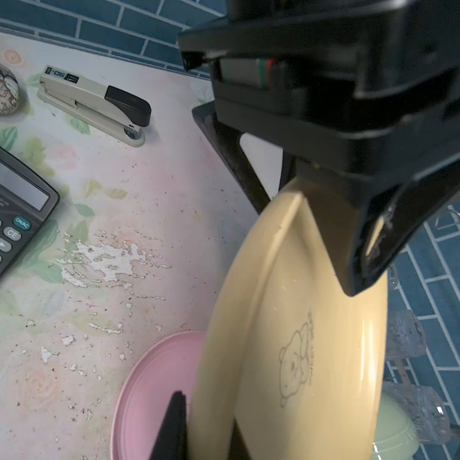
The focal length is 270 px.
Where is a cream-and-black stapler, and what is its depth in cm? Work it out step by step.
Location: (117, 112)
Edges: (85, 121), (104, 85)
Size in the image = √((104 − 85)² + (121 − 85)²) = 41 px
Real size ≈ 5.5 cm
Distance = focal length × real size / size in the image = 270 × 5.5 / 41 = 36.2 cm
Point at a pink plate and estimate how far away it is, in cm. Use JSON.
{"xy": [163, 373], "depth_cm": 34.4}
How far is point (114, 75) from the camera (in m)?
0.457
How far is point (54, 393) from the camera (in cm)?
28.1
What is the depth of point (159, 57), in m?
0.565
